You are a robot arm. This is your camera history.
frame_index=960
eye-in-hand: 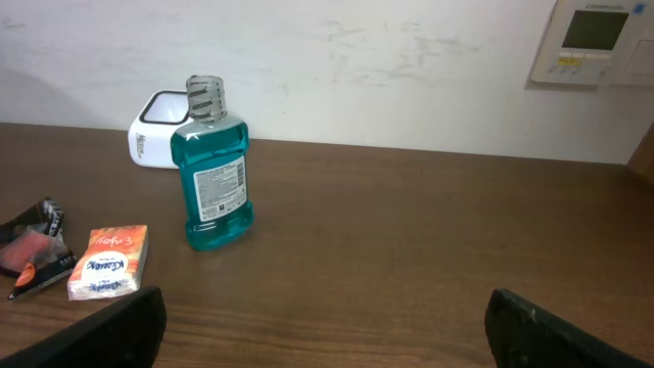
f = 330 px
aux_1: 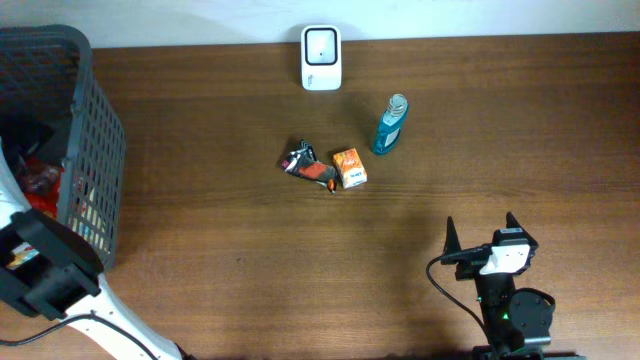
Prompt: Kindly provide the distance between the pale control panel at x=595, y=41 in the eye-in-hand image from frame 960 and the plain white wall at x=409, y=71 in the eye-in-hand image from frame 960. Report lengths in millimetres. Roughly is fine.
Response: 304 mm

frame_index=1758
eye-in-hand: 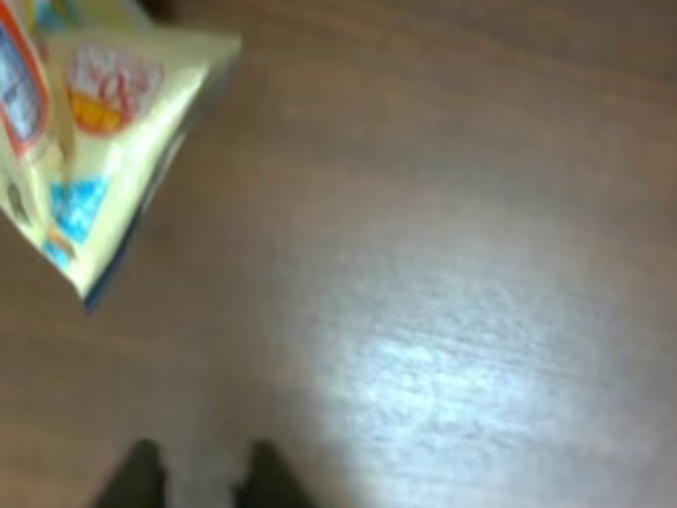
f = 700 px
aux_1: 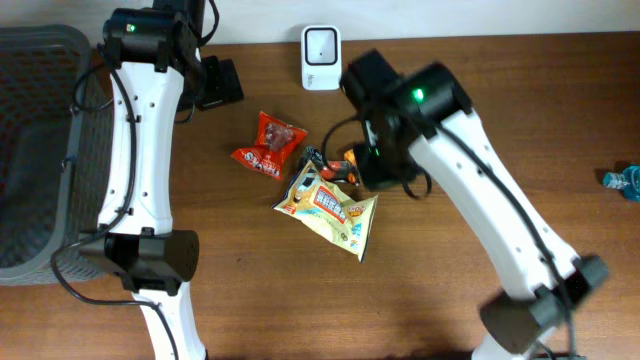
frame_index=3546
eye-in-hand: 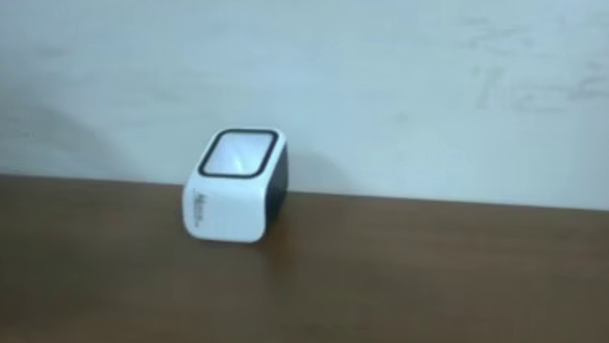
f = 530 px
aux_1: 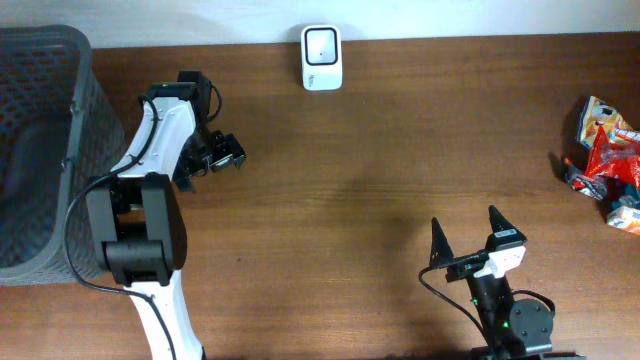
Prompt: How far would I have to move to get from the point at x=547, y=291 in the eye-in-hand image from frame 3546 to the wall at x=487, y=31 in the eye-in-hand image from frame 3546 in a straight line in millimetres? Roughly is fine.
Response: 280 mm

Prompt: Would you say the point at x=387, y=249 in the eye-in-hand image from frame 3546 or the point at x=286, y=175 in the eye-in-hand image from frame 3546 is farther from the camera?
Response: The point at x=286, y=175 in the eye-in-hand image from frame 3546

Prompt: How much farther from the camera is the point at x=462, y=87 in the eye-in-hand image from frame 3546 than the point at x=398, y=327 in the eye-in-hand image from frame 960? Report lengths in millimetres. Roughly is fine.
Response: 298 mm

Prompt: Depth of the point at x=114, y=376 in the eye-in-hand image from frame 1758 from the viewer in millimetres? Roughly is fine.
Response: 346 mm

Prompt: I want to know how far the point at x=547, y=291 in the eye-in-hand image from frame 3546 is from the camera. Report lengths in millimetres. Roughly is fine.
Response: 442 mm

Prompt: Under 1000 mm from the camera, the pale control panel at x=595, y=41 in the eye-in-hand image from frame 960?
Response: Yes

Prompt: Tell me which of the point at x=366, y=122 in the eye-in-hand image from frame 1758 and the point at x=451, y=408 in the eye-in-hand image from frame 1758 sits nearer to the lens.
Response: The point at x=366, y=122 in the eye-in-hand image from frame 1758

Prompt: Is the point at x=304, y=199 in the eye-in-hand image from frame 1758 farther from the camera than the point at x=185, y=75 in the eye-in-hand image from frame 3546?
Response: No

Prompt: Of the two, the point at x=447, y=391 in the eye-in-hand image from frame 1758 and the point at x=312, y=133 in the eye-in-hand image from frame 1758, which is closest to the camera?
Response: The point at x=312, y=133 in the eye-in-hand image from frame 1758

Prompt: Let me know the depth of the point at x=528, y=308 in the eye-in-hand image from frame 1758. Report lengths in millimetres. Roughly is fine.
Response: 379 mm

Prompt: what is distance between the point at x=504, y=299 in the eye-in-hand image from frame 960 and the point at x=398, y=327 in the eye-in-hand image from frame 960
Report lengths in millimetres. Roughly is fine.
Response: 221 mm

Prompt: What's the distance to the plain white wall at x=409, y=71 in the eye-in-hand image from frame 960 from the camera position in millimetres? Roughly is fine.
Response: 574 mm

